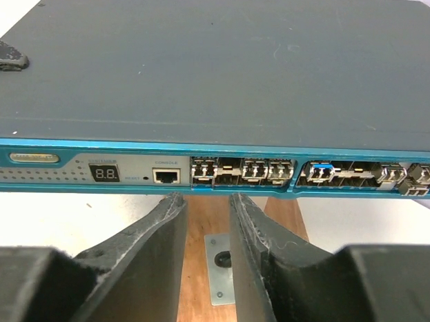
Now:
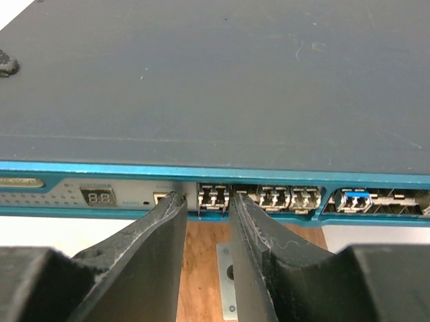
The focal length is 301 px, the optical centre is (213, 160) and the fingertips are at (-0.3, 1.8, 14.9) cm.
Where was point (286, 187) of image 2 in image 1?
[265, 160]
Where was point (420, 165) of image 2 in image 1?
[374, 142]
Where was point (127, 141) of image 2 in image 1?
[130, 123]
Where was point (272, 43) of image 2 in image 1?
[253, 44]
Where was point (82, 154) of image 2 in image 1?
[92, 133]
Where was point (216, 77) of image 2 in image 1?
[205, 72]
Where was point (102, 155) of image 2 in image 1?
[109, 134]
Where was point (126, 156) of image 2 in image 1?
[130, 135]
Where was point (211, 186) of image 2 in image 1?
[202, 159]
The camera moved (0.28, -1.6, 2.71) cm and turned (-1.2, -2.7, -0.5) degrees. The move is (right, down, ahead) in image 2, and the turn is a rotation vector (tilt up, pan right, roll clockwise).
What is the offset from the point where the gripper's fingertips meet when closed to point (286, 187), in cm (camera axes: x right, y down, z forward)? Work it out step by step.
In image 1: (265, 160)
Lens distortion: small
Corrected for the turn = (265, 160) rotated by (1.2, 2.7, 0.5) degrees = (280, 154)
Disparity in y = 154 - 187 = -33 px
Pixels from centre = 154 - 160 = -6 px
Depth = (focal length × move down - pixels from centre × move ahead) / disparity = (301 × (-1.6) - (-6) × 2.71) / (-33) = (-481.6 - (-16.26)) / (-33) = -465.34 / (-33) = 14.1 cm
Right of the camera = (x - centre x) × depth / focal length = (286 - 213) × 14.1 / 301 = 3.4 cm
Down from the camera = (y - centre y) × depth / focal length = (187 - 160) × 14.1 / 301 = 1.3 cm
Offset = (right, down, depth) - fingertips = (3.4, 1.3, 14.1) - (-0.3, 1.8, 14.9) = (3.7, -0.5, -0.8) cm
Between the fingers? maybe
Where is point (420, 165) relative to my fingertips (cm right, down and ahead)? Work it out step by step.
In image 1: (374, 142)
Lens distortion: small
Corrected for the turn = (374, 142) rotated by (1.2, 2.7, 0.5) degrees = (393, 137)
Disparity in y = 137 - 165 = -28 px
Pixels from centre = 137 - 160 = -23 px
Depth = (focal length × move down - pixels from centre × move ahead) / disparity = (301 × (-1.6) - (-23) × 2.71) / (-28) = (-481.6 - (-62.33)) / (-28) = -419.27 / (-28) = 15.0 cm
Right of the camera ≈ 10.5 cm
Down from the camera ≈ 0.3 cm
Offset = (right, down, depth) - fingertips = (10.5, 0.3, 15.0) - (-0.3, 1.8, 14.9) = (10.8, -1.5, 0.1) cm
Between the fingers? no
